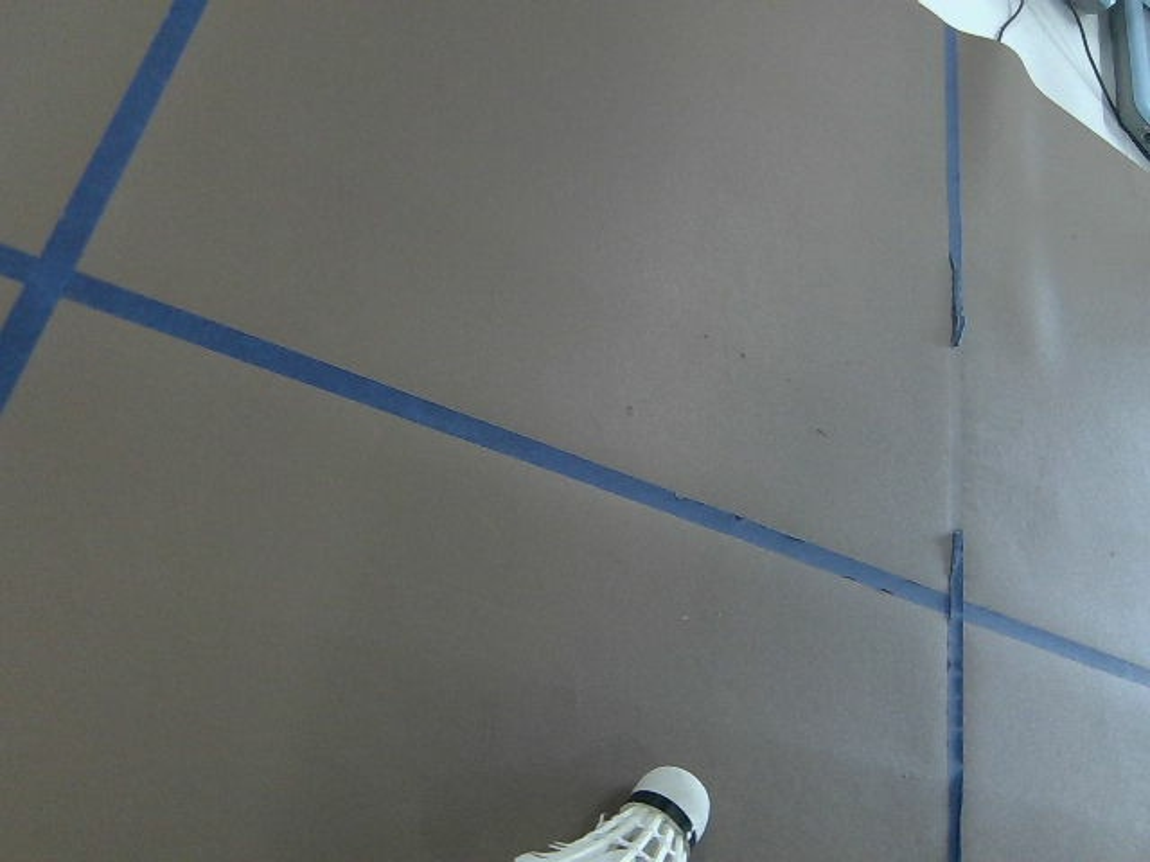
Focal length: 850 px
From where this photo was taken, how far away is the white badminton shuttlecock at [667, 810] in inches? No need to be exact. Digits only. 12
